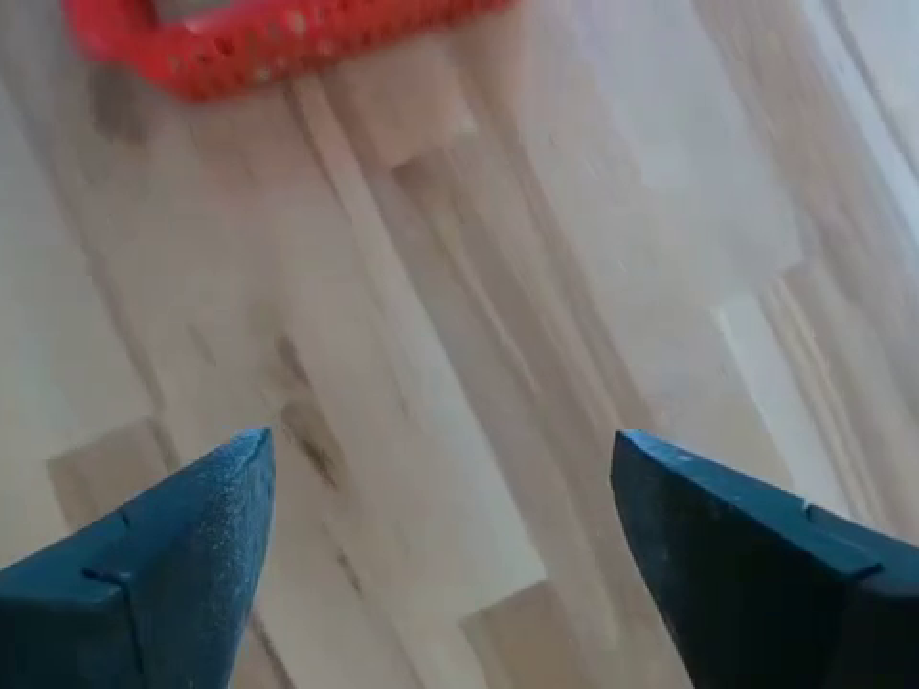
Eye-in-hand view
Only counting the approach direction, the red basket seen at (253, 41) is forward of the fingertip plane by 3.6 inches.
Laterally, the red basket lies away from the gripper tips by 1.9 inches to the left.
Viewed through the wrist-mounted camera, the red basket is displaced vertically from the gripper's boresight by 2.9 inches up.
